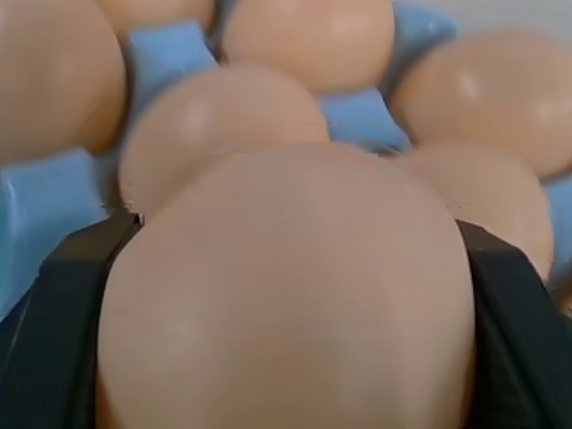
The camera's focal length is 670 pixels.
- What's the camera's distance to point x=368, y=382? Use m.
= 0.063
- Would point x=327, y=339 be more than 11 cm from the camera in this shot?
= nope
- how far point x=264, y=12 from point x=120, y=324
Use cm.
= 12.4
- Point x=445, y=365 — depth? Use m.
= 0.067
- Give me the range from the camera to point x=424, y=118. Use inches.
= 6.3
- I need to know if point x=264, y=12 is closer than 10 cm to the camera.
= nope
